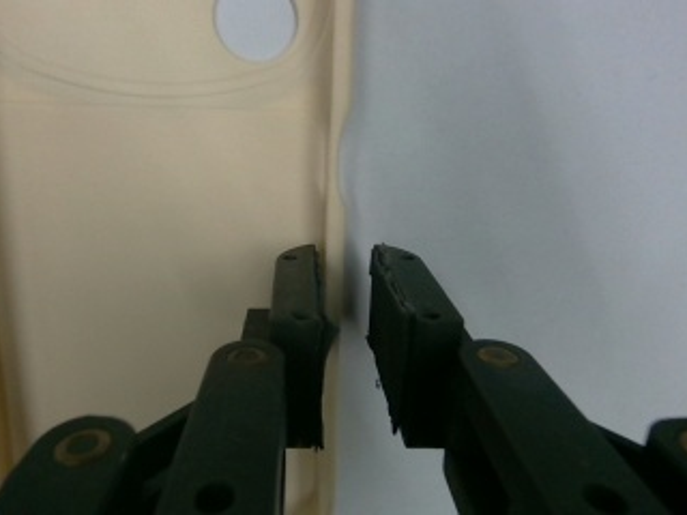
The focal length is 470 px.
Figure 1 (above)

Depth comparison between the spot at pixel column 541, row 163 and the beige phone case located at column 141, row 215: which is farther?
the spot at pixel column 541, row 163
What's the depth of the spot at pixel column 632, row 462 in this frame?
6.0 centimeters
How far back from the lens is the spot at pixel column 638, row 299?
13.5 centimeters
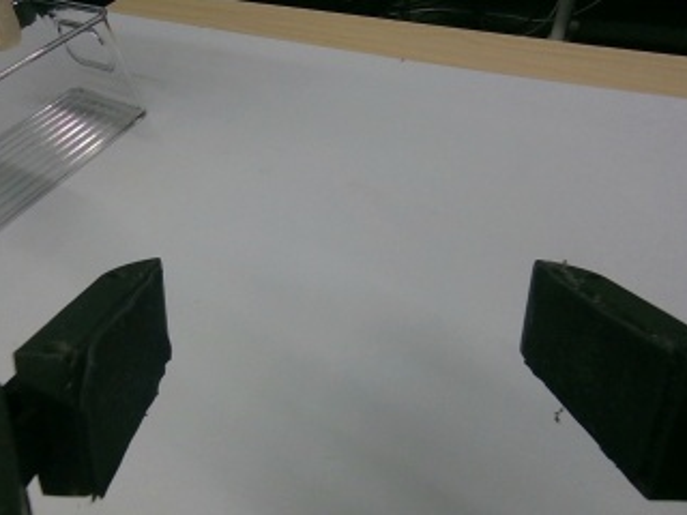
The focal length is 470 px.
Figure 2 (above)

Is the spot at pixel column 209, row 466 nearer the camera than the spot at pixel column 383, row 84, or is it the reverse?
the spot at pixel column 209, row 466
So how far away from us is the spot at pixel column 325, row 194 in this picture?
26.1 centimeters
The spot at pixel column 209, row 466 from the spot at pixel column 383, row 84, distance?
26.2 centimeters
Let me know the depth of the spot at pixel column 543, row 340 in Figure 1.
13.1 centimeters
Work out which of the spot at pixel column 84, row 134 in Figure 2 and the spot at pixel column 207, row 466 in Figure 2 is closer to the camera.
the spot at pixel column 207, row 466 in Figure 2
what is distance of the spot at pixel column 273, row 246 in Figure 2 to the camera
23.9 centimeters
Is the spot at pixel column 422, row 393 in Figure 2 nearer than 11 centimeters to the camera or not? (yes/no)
no
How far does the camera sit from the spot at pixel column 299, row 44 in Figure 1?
9.8 centimeters
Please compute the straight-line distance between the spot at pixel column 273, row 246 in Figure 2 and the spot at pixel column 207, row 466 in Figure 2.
11.0 centimeters
